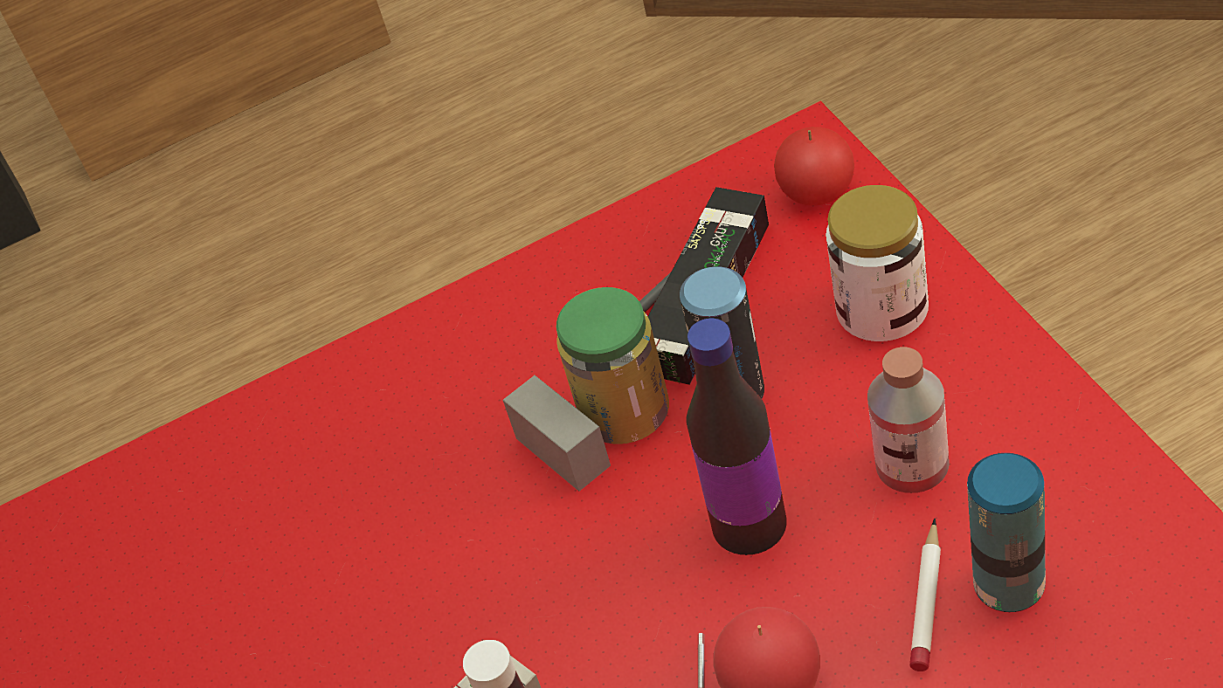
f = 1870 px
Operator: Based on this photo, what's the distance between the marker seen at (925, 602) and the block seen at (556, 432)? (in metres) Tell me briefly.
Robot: Around 0.33 m.
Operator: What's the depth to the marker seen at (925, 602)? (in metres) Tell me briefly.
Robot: I'd estimate 1.40 m.
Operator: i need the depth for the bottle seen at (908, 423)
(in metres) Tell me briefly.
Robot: Somewhere near 1.41 m.
